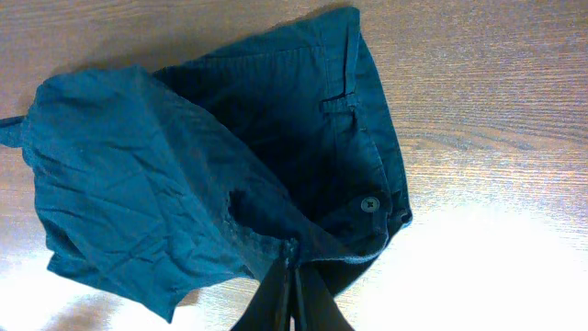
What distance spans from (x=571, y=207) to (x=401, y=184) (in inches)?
5.87

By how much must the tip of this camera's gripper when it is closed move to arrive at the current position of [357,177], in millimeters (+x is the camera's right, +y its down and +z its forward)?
(70, -21, 216)

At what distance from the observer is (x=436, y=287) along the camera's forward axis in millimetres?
306

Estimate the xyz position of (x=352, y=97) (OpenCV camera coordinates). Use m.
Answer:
(0.063, -0.070, 0.307)

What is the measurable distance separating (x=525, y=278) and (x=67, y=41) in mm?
617

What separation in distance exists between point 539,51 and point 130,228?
46.9 centimetres

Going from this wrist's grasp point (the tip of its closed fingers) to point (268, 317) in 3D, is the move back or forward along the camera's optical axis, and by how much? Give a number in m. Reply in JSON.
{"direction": "back", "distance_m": 0.036}

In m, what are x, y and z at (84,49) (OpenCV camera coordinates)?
(-0.282, -0.157, 0.402)

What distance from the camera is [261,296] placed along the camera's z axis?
0.220 feet

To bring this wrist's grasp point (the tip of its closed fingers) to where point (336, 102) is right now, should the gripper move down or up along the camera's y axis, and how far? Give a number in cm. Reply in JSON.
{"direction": "up", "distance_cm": 9.9}

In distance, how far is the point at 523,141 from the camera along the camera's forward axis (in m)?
0.279

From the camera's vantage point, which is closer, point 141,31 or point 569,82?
point 569,82

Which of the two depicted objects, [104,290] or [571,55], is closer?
[571,55]

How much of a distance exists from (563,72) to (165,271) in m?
0.457

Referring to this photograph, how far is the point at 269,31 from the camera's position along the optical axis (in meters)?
0.330

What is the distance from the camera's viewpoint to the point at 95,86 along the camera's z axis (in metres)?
0.355

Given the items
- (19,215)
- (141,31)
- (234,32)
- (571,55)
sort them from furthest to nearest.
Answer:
(19,215) > (141,31) > (234,32) > (571,55)

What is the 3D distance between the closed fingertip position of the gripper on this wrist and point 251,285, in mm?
289

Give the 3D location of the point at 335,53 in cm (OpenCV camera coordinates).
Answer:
(4.6, -11.5, 30.9)

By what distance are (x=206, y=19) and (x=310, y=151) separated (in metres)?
0.202

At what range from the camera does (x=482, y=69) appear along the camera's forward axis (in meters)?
0.284

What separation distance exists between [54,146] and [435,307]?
1.578ft

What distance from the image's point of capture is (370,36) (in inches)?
12.12

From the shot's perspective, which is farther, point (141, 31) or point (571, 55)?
point (141, 31)

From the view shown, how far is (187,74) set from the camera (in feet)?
1.160

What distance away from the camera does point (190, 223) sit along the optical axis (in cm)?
34.0

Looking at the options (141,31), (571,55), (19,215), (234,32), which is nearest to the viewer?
(571,55)
